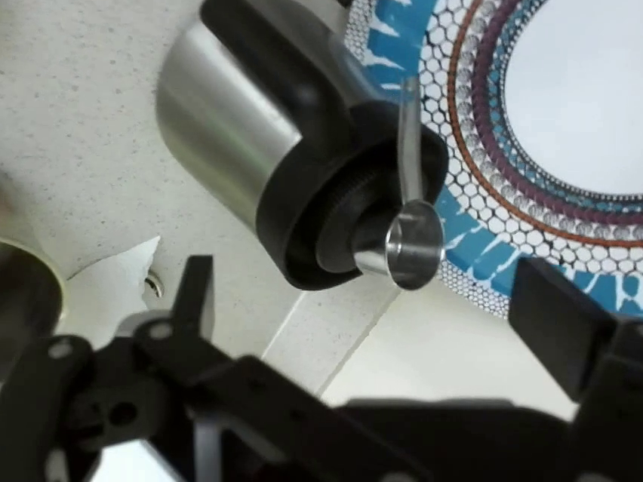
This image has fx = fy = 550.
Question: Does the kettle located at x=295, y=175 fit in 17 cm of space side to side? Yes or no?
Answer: Yes

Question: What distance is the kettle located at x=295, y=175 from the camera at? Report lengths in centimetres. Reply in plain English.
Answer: The distance between the camera and the kettle located at x=295, y=175 comes out to 31.2 cm.

